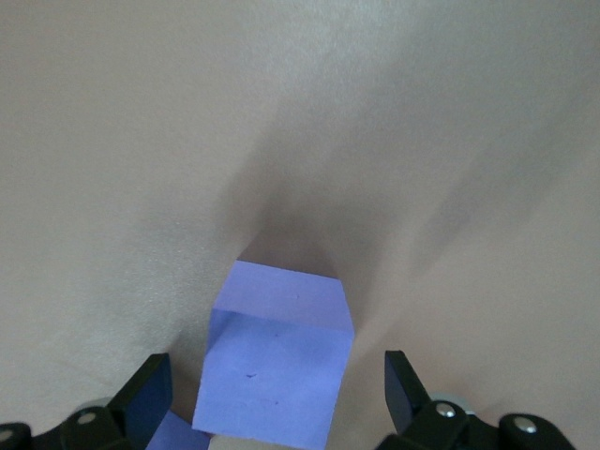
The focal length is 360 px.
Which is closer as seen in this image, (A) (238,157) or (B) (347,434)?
(A) (238,157)

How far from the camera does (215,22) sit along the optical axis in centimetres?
17.2

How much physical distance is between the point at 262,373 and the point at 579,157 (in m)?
0.193

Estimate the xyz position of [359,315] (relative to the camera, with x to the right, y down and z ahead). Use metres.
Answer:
(0.033, 0.051, 0.209)

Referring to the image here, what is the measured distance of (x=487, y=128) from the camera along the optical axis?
18.4 cm

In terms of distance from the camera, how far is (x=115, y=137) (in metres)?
0.185

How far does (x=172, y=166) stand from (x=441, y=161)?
0.459ft

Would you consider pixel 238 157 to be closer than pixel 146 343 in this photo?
Yes

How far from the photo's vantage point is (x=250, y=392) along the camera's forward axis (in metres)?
0.154

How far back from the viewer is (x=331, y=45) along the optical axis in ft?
0.573

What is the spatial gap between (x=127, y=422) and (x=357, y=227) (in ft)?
0.440

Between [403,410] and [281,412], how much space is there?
5.9cm

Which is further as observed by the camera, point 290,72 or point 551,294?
point 551,294

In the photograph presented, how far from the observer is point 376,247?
0.654 ft

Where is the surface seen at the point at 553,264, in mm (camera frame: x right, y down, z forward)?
(142, 22, 203)

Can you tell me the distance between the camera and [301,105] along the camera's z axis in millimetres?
181

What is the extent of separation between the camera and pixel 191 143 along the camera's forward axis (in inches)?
7.30
